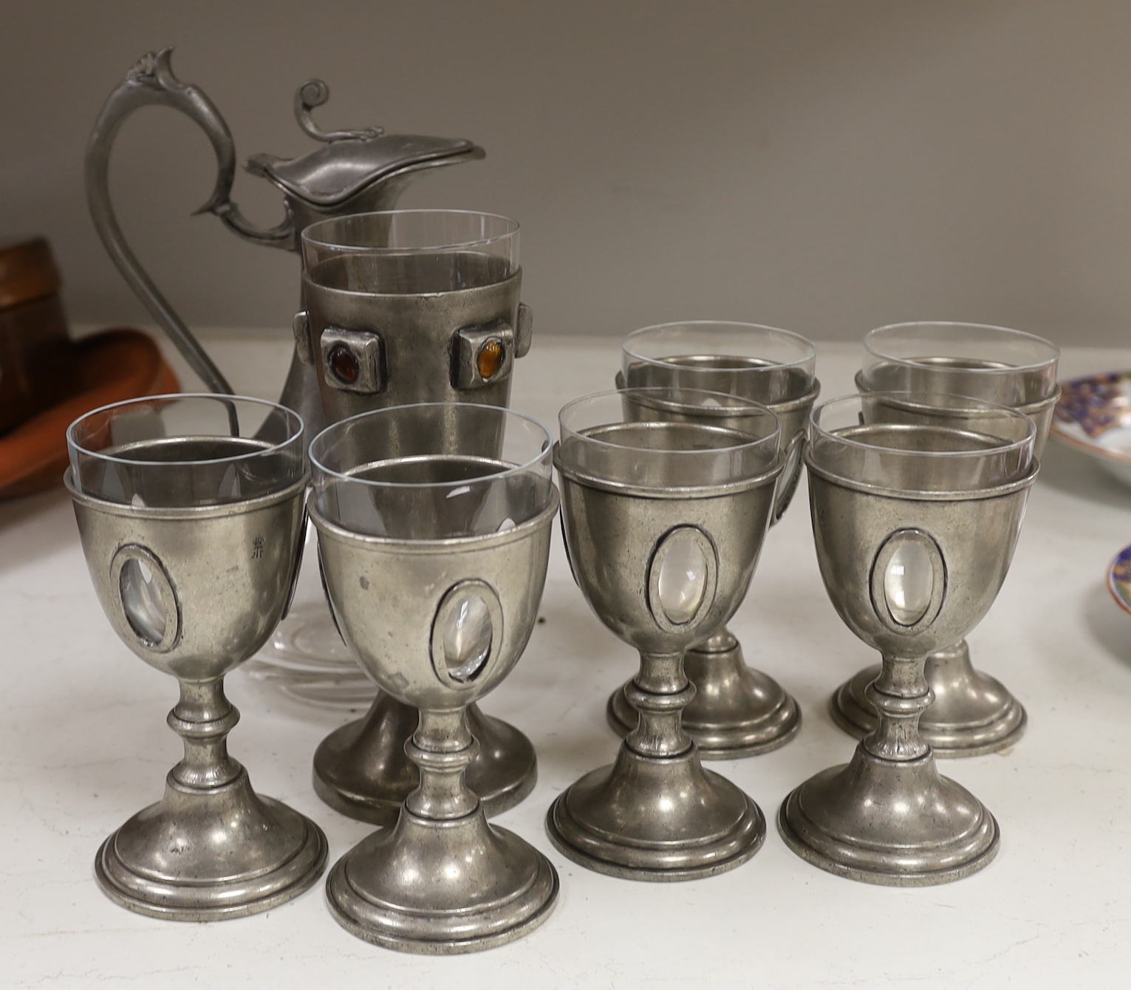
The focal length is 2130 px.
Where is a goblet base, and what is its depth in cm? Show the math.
Position in the image: (210, 854)
Edge pixels: (94, 866), (325, 843)
Size in the image = sqrt((325 - 94)**2 + (866 - 843)**2) = 232 px
Physical size ~ 7.3 cm
Distance from the camera = focal length * physical size / size in the image = 2130 * 7.3 / 232 = 67.0 cm
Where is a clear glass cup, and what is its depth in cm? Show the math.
Position in the image: (428, 480)
Edge pixels: (315, 475), (549, 468)
Size in the image = sqrt((549 - 315)**2 + (475 - 468)**2) = 234 px
Physical size ~ 7.1 cm
Distance from the camera = focal length * physical size / size in the image = 2130 * 7.1 / 234 = 64.6 cm
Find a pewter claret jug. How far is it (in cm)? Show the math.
Position in the image: (300, 183)
Edge pixels: (89, 200), (483, 153)
Size in the image = sqrt((483 - 89)**2 + (200 - 153)**2) = 397 px
Physical size ~ 14.2 cm
Distance from the camera = focal length * physical size / size in the image = 2130 * 14.2 / 397 = 76.2 cm
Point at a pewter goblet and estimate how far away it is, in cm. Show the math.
Position in the image: (413, 354)
Edge pixels: (395, 821), (413, 210)
Size in the image = sqrt((413 - 395)**2 + (821 - 210)**2) = 611 px
Physical size ~ 20.3 cm
Distance from the camera = focal length * physical size / size in the image = 2130 * 20.3 / 611 = 70.8 cm
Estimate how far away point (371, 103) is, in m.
1.046
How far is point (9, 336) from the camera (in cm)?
98.3
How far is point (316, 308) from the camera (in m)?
0.693
